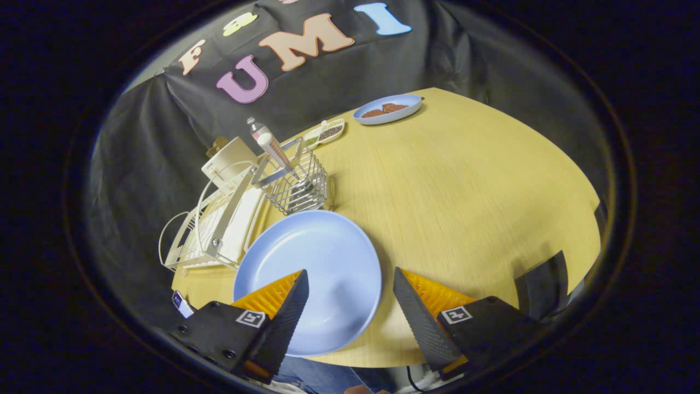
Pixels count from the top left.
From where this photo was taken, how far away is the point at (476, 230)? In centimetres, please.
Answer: 15.0
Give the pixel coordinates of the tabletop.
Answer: (465, 191)
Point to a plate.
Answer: (322, 257)
